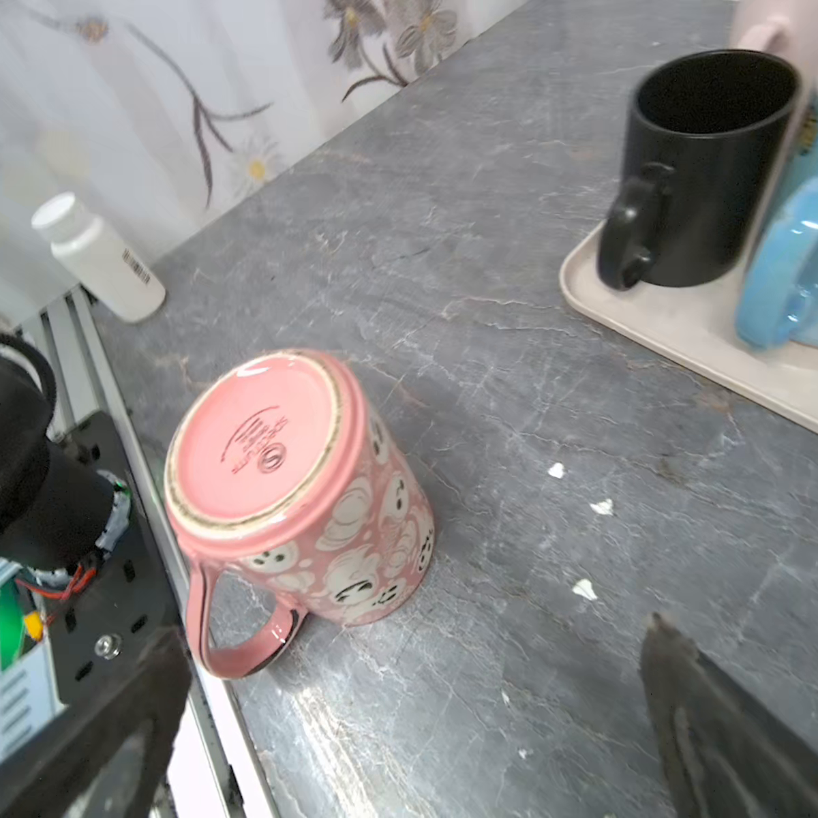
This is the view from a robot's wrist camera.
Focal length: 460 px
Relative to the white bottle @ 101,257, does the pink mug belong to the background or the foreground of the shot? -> the foreground
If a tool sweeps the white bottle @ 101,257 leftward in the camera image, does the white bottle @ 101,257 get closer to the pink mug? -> no
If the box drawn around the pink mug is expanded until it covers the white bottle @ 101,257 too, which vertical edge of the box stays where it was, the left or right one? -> right
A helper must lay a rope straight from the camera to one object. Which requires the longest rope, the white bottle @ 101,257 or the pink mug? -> the white bottle
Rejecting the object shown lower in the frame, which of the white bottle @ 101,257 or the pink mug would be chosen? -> the white bottle
